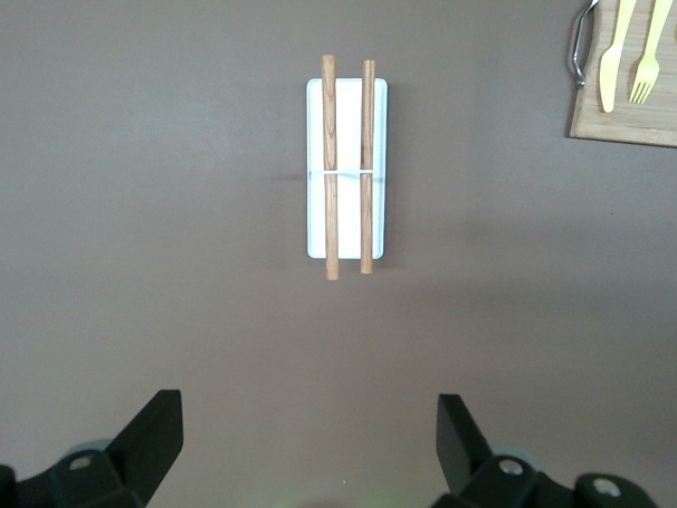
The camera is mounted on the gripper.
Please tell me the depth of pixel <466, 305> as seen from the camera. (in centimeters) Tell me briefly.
From where the picture was taken, pixel <466, 305> is about 62.3 centimeters away.
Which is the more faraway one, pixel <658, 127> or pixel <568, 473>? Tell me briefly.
Ranking pixel <658, 127> and pixel <568, 473> by depth, the farther comes out as pixel <568, 473>.
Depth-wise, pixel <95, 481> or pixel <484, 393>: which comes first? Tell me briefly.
Looking at pixel <95, 481> and pixel <484, 393>, the camera sits closer to pixel <95, 481>.
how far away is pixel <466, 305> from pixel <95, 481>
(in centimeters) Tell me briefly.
The actual distance between pixel <95, 481> and pixel <466, 305> is close to 57.2 centimeters.
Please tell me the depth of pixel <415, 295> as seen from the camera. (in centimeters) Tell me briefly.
The depth of pixel <415, 295> is 62.4 centimeters.
